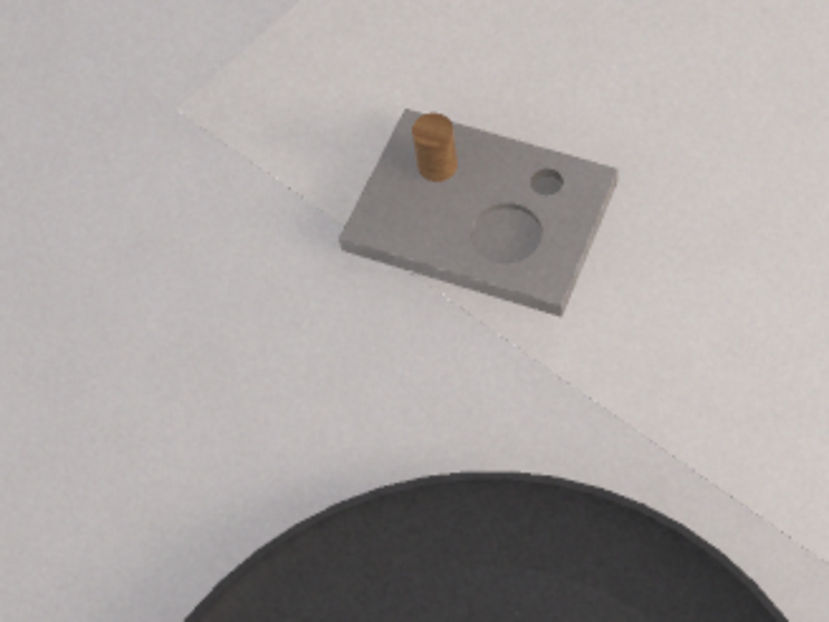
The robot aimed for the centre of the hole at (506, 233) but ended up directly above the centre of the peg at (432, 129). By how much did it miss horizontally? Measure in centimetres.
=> approximately 4.9 centimetres
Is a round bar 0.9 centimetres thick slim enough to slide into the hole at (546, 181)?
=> yes
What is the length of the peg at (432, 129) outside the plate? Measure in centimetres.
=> approximately 2.8 centimetres
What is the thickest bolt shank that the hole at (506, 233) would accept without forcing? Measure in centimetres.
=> approximately 3.2 centimetres
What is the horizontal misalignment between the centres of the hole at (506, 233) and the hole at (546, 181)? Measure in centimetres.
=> approximately 3.3 centimetres
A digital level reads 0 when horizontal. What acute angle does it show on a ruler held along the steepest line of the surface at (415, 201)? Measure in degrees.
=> approximately 0°
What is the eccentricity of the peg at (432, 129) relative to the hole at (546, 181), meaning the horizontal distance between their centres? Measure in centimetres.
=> approximately 5.1 centimetres
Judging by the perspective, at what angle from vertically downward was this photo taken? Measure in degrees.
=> approximately 31°
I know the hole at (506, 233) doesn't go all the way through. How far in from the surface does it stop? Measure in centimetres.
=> approximately 0.4 centimetres
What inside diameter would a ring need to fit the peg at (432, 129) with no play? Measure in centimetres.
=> approximately 1.8 centimetres
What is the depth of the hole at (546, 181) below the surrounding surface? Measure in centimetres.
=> approximately 0.6 centimetres
